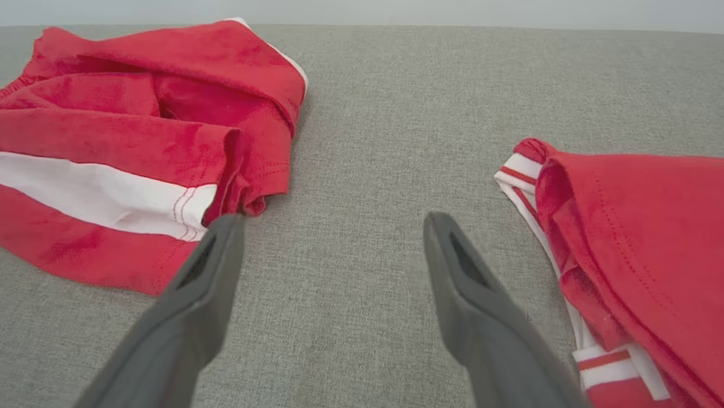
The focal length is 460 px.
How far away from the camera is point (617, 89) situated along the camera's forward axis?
32.9cm

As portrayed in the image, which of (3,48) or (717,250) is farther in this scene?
(3,48)

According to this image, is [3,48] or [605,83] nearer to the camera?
[605,83]

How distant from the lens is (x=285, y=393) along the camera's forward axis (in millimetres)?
199

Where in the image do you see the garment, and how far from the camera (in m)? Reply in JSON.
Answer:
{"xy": [109, 124], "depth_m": 0.231}

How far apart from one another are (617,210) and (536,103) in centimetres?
13.7

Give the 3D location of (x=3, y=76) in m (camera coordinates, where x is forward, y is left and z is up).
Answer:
(0.382, 0.320, 0.113)

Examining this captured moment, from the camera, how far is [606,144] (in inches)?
11.16

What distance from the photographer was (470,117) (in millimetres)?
306

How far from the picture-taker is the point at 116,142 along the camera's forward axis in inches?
9.11

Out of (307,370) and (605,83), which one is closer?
(307,370)

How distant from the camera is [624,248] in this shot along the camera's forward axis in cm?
19.3

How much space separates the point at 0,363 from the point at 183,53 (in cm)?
18.7

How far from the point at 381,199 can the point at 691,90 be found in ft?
0.83

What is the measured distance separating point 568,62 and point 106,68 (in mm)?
338

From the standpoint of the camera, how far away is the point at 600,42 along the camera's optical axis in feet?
1.31

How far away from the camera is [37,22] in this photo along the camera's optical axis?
2.235 feet

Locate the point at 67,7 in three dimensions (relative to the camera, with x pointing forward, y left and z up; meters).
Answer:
(0.652, 0.449, 0.298)
